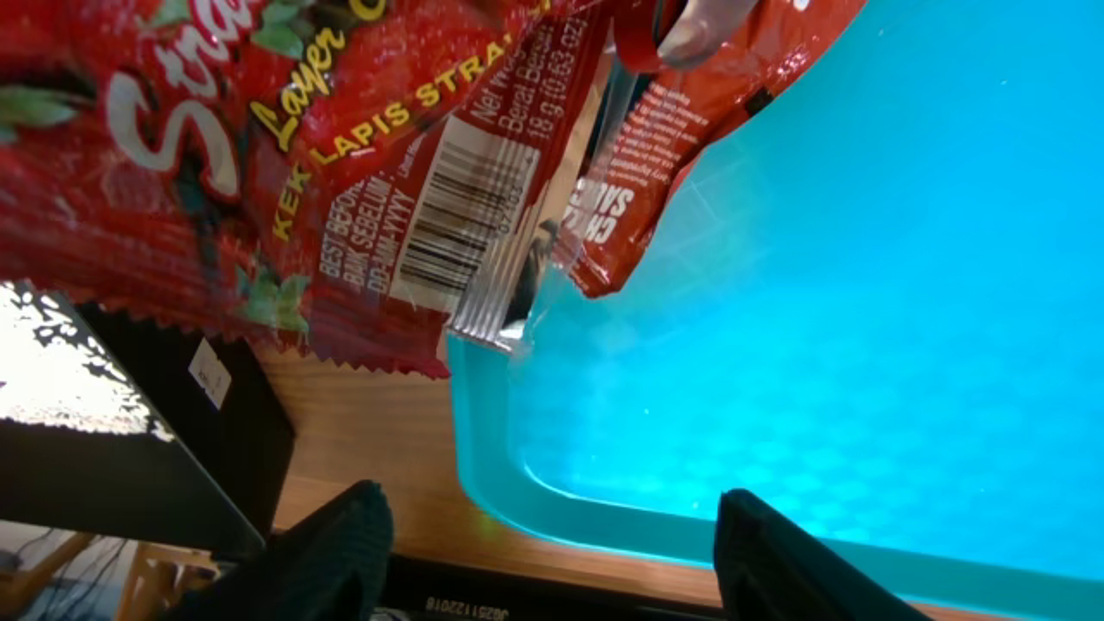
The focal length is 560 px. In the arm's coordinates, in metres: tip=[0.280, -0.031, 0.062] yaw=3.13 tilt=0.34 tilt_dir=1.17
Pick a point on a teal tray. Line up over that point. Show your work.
Teal tray: pixel (837, 359)
Spot straight below the gripper: (581, 302)
Error right in the picture ~ 0.072 m
Error up in the picture ~ -0.030 m
Picture right, in the arm's axes = (cos(yaw), sin(yaw)) = (cos(3.13), sin(3.13)) = (-1.000, 0.012)
Picture up, in the arm's axes = (-sin(yaw), cos(yaw)) = (-0.012, -1.000)
Move = error right * picture right + error up * picture up = 0.072 * (-1.000, 0.012) + (-0.030) * (-0.012, -1.000) = (-0.072, 0.031) m
Target = tip + move = (0.280, -0.031) + (-0.072, 0.031) = (0.208, 0.000) m
Distance to move = sqrt((-0.072)**2 + 0.031**2) = 0.078 m
Lined up already (within 0.02 m)? 0.078 >= 0.02, so no
